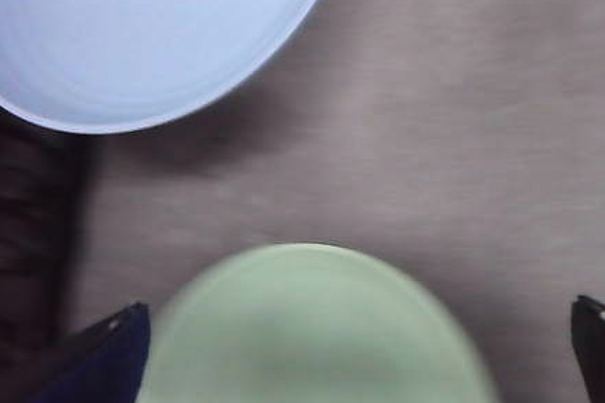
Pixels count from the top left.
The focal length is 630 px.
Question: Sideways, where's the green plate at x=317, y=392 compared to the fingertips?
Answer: Left 24 millimetres.

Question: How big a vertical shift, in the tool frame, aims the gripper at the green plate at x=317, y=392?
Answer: Down 135 millimetres.

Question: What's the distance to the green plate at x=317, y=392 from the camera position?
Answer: 319 millimetres.

